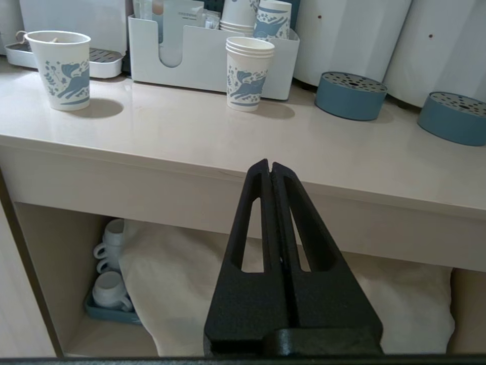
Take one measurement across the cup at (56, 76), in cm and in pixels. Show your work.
Physical size ≈ 10.5 cm
Edge pixels: (56, 109), (57, 31)
Size in the image = √((57 − 56)² + (109 − 31)²) = 78 px
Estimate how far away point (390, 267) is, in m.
0.665
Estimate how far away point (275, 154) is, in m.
0.422
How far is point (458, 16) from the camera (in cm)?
54.7
